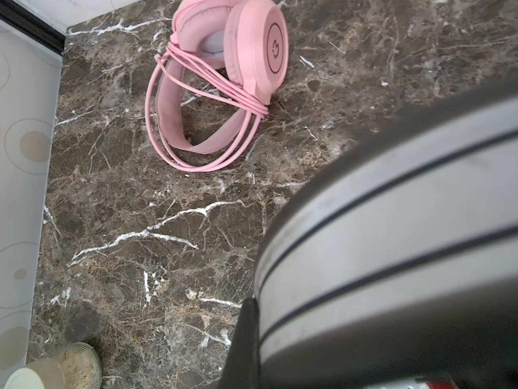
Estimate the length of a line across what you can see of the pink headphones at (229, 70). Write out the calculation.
Actual span ≈ 15.2 cm
Edge pixels: (169, 42), (273, 92)
Apparent span = √((273 - 169)² + (92 - 42)²) = 115 px
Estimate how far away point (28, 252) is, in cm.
46.3
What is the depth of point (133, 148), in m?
0.402
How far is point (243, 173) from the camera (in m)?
0.338
